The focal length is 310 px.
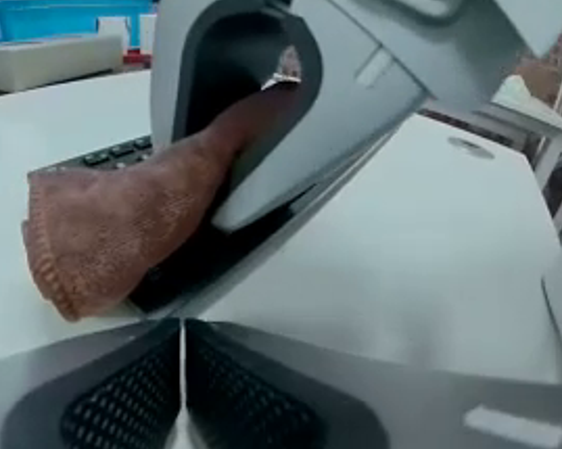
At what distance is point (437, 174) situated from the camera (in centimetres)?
31.1

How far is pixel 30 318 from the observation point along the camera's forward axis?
0.103 metres

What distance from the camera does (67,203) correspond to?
0.319 ft

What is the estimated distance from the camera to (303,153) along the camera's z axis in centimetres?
12.1

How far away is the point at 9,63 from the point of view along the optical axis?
0.280m

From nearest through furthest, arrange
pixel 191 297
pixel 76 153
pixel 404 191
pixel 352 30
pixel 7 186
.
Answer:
pixel 352 30 < pixel 191 297 < pixel 7 186 < pixel 76 153 < pixel 404 191

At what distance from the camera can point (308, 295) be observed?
0.513 feet

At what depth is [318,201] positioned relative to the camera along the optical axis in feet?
0.740

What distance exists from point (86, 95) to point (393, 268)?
0.388 m

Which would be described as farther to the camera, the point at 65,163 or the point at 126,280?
the point at 65,163

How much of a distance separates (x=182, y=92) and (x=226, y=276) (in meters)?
0.084

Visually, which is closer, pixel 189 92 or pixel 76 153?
pixel 189 92

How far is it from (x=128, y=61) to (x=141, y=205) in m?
0.619

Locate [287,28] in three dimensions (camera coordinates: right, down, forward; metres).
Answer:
(0.006, -0.072, 0.106)

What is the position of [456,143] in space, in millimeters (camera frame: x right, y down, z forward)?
(243, -101, 421)

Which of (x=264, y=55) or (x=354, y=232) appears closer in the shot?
(x=264, y=55)

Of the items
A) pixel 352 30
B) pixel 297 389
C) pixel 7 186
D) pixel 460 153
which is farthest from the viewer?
pixel 460 153

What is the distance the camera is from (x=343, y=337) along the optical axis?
0.142 metres

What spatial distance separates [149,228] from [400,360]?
0.119m

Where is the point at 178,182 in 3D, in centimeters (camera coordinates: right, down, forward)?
(-3.8, -1.6, 11.5)

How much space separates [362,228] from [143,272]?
0.469 feet

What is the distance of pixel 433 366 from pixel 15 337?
0.572 ft

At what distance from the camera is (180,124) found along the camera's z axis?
0.126 metres
